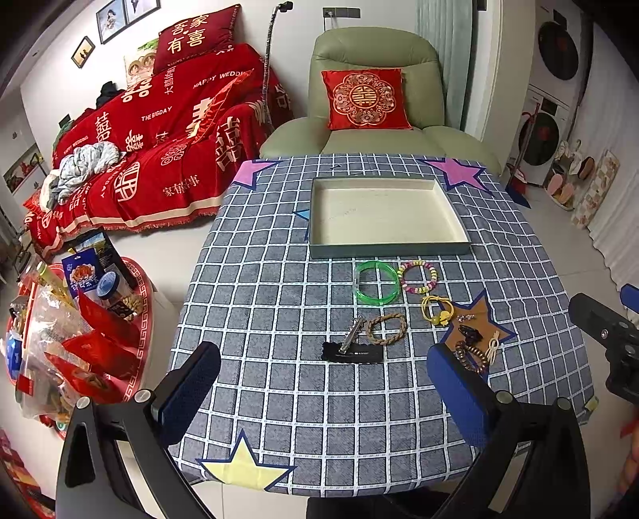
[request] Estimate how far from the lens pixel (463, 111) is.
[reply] Roughly 107 centimeters
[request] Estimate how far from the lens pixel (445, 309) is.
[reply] Roughly 35 centimeters
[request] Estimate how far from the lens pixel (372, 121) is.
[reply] Roughly 99 centimeters
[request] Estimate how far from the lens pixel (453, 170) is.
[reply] Roughly 59 centimeters
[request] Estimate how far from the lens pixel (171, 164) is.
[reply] Roughly 101 centimeters
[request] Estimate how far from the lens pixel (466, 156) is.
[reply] Roughly 77 centimeters
